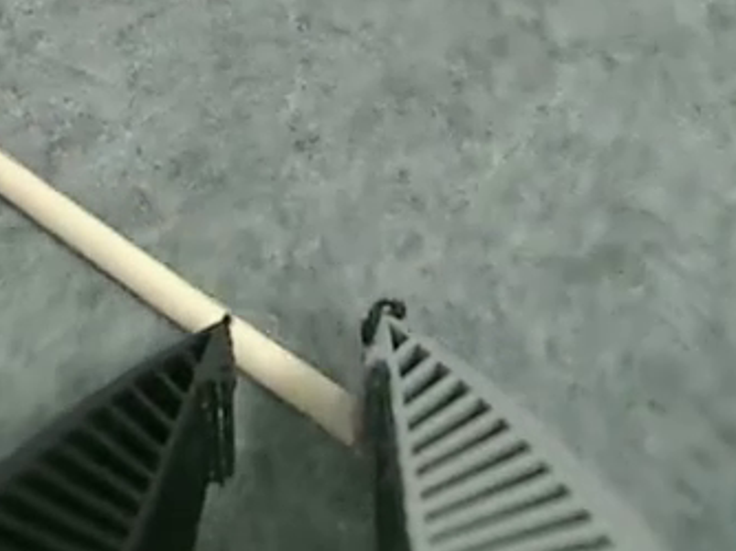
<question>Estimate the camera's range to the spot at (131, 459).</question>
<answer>10.4 cm</answer>
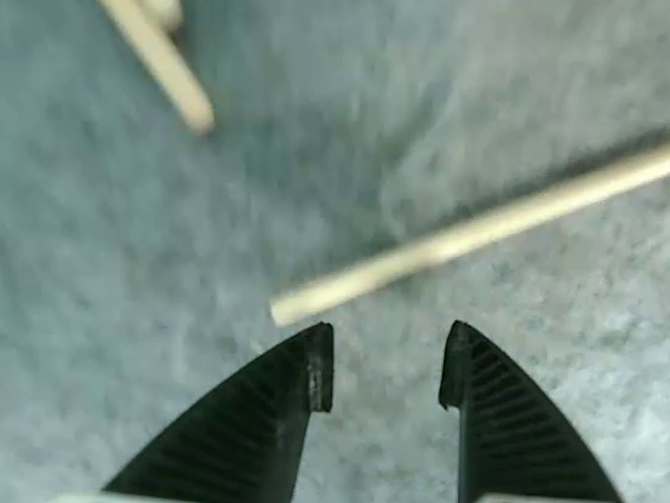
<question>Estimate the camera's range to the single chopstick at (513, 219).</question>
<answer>12.7 cm</answer>
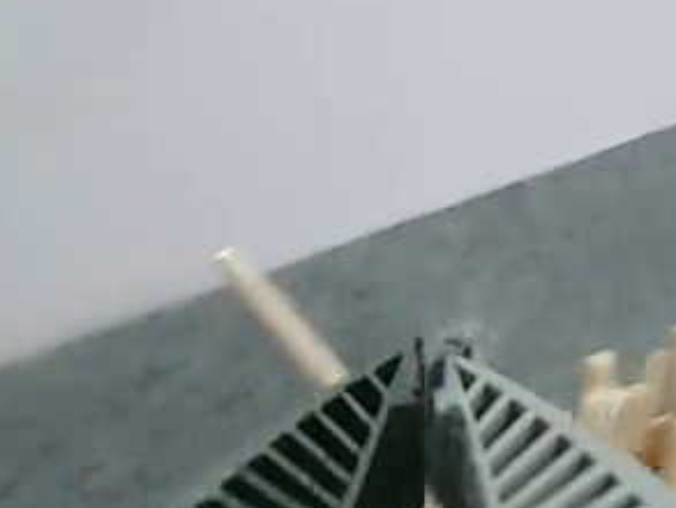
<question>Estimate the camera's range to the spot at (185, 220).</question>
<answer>50.7 cm</answer>
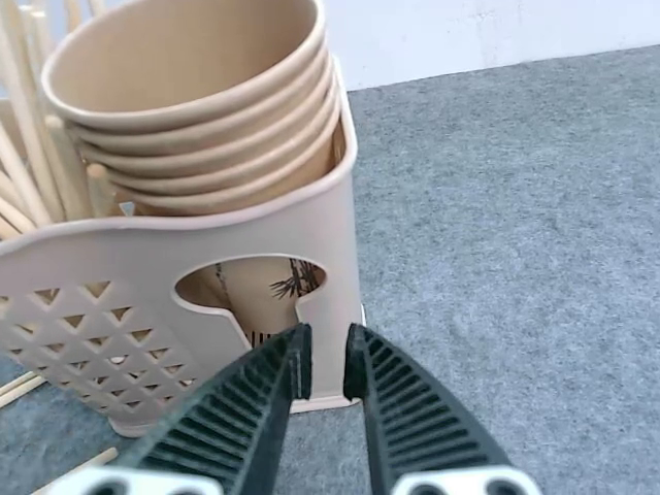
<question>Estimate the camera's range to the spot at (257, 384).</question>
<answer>10.7 cm</answer>
